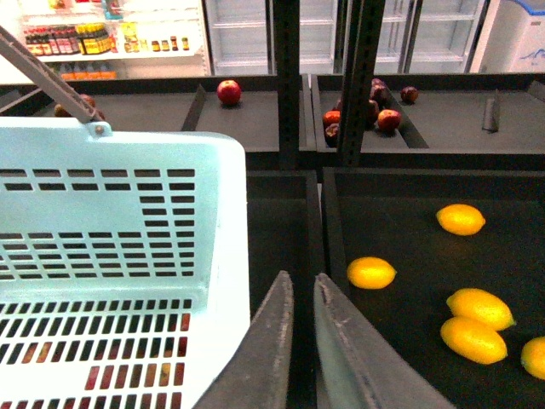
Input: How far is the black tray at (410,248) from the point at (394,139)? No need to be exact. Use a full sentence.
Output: In the real scene, the black tray at (410,248) and the point at (394,139) are separated by 19 inches, point to point.
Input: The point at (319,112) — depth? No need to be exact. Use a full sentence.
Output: The photo places the point at (319,112) at a depth of 44 inches.
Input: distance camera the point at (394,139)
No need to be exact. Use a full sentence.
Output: The point at (394,139) lies at roughly 42 inches from the camera.
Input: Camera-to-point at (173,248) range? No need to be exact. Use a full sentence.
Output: By my estimate, the point at (173,248) is 14 inches from the camera.
